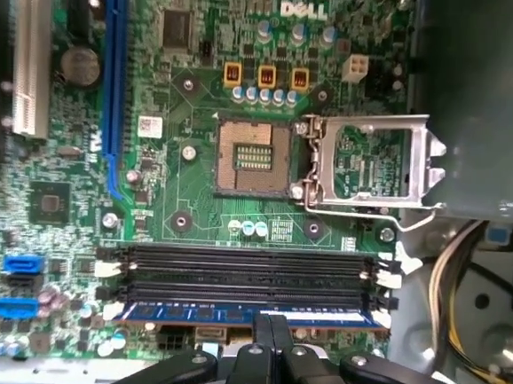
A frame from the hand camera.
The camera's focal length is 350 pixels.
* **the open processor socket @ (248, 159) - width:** 3.9 cm
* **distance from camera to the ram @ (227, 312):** 18.6 cm
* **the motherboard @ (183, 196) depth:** 19.5 cm
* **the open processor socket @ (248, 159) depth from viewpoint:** 19.5 cm
